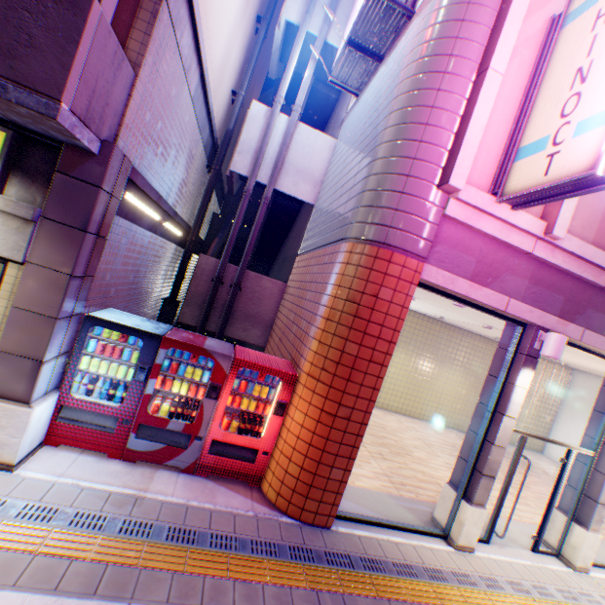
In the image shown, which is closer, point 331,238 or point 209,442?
point 209,442

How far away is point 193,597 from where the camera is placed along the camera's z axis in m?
3.24

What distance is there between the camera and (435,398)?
45.5 feet

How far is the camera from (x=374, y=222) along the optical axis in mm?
4961

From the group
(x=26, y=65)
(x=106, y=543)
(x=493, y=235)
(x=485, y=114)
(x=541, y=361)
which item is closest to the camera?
(x=26, y=65)

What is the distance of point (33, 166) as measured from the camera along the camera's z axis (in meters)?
3.94

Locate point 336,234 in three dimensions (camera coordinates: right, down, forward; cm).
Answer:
(65, -130, 597)

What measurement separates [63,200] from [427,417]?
14.6m

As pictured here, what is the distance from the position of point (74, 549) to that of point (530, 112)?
26.4ft

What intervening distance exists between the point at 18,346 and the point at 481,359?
15709mm

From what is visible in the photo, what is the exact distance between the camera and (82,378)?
15.8 feet

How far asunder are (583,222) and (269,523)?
23.6 ft

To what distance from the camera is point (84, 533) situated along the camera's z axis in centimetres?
350

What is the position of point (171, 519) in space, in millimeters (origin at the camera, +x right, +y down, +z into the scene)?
(-1726, 2873, 4098)

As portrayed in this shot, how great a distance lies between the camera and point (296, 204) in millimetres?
12292

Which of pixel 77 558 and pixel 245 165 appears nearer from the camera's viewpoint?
pixel 77 558

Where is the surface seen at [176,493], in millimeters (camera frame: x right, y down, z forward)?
(-1859, 2825, 4586)

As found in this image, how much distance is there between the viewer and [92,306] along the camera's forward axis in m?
5.13

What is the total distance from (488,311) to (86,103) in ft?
21.2

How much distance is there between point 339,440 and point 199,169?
8.44 metres

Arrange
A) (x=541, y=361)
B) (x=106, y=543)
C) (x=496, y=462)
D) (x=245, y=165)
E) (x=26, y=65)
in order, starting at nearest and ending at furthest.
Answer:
(x=26, y=65) < (x=106, y=543) < (x=496, y=462) < (x=245, y=165) < (x=541, y=361)

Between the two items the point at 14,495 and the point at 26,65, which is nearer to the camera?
the point at 26,65

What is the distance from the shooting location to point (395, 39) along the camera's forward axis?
21.4 ft
